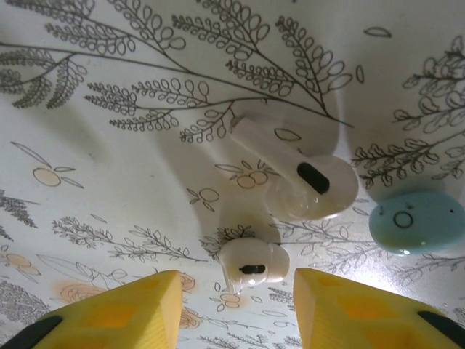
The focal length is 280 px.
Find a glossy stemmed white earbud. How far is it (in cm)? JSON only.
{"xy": [299, 180], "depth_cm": 5.9}
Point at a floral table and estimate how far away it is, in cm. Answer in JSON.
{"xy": [109, 189], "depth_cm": 8.9}
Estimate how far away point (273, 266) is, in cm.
9.4
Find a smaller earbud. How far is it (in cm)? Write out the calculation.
Position in the image: (253, 266)
Edge pixels: (223, 270), (286, 252)
Size in the image = sqrt((286 - 223)^2 + (270 - 252)^2) = 66 px
Real size: about 2.3 cm
Distance = focal length * real size / size in the image = 280 * 2.3 / 66 = 9.8 cm
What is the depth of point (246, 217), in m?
0.090
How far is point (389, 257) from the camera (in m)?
0.094
